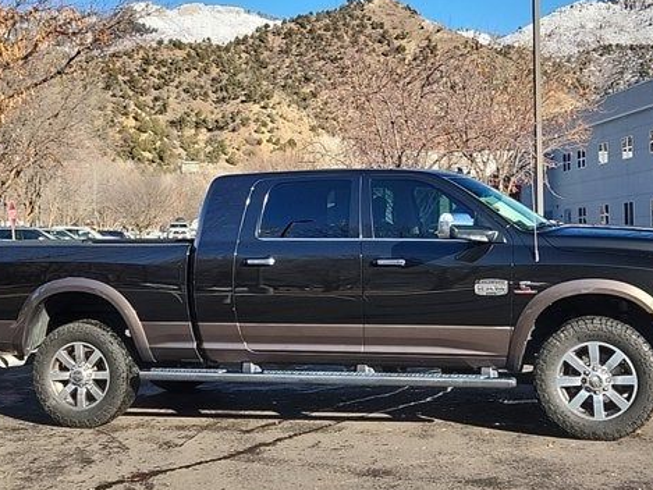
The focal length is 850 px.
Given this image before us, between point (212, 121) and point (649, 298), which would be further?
point (212, 121)

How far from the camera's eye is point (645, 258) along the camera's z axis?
6.12 metres

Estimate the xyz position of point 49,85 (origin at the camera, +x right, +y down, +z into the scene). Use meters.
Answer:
(-5.96, -3.44, 18.46)

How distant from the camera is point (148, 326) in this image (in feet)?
23.1

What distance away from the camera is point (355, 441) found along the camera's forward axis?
646 cm

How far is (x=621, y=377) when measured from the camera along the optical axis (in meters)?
6.19

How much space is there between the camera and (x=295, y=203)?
22.9 feet

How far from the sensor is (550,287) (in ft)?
20.4

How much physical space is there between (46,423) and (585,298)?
4.57 m

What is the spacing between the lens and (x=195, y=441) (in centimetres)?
662

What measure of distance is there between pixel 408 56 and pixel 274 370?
2229cm

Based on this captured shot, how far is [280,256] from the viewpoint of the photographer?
675 cm

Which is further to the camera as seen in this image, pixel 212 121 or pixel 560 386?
pixel 212 121

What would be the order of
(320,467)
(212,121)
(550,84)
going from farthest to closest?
(212,121), (550,84), (320,467)

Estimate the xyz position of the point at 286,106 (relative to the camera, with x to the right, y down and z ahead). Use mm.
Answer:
(-3033, -10423, 63776)

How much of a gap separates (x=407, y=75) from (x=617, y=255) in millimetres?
15379

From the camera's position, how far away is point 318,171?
7085mm

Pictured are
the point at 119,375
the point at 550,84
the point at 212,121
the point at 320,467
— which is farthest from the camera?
the point at 212,121

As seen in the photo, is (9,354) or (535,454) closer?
(535,454)

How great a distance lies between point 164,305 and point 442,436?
245cm

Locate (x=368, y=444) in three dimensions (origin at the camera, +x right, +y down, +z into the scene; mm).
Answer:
(312, 1482, 6363)

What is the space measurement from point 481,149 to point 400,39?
2686 centimetres

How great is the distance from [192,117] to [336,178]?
58603mm
